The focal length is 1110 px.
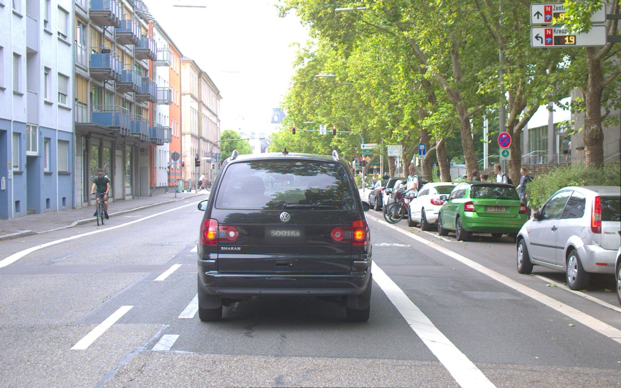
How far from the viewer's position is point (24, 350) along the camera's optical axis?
31.2 ft

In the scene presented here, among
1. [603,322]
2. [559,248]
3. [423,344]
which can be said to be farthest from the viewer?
[559,248]

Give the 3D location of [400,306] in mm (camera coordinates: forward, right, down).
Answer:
(12923, 1076, 1343)

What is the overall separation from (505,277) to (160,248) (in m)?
7.91

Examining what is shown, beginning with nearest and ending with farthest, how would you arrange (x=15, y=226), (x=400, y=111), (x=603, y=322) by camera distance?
(x=603, y=322) < (x=15, y=226) < (x=400, y=111)

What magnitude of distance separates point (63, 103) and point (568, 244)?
32.2 meters

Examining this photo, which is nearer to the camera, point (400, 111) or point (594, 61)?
point (594, 61)

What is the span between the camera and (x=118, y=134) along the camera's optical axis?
5860 cm

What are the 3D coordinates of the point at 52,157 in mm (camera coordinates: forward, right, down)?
(42838, -9887, -1236)

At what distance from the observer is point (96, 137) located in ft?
174

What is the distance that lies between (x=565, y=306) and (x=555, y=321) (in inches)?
61.0

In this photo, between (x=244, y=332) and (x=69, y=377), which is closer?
(x=69, y=377)

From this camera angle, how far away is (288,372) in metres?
8.51

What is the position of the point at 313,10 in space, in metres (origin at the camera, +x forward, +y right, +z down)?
(47.28, 0.24, -7.62)

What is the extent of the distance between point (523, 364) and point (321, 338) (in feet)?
6.81

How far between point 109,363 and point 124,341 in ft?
3.46

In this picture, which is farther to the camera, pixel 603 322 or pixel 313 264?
pixel 603 322

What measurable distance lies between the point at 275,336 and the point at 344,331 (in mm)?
679

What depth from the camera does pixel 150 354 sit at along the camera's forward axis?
928 cm

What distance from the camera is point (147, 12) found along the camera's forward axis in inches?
2787

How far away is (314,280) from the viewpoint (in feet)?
33.7

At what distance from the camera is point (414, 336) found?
1049cm

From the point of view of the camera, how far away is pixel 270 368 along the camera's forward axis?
8.70m
